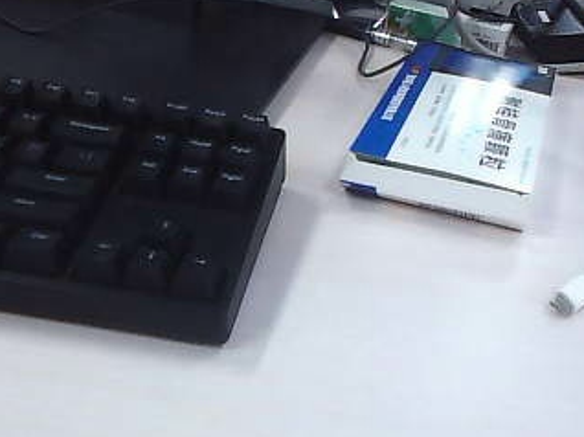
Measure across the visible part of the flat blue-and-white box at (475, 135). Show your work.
Actual size ≈ 9.7 cm
Opposite edges: (372, 112), (544, 151)
Size in the image = √((544 − 372)² + (151 − 112)²) = 176 px
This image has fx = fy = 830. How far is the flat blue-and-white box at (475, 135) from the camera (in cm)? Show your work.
Depth = focal length × actual size / size in the image = 830 × 9.7 / 176 = 45.7 cm
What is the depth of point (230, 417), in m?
0.30
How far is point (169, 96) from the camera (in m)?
0.50
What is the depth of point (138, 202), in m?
0.36
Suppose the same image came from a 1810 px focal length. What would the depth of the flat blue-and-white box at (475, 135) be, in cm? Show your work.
Depth = focal length × actual size / size in the image = 1810 × 9.7 / 176 = 99.8 cm
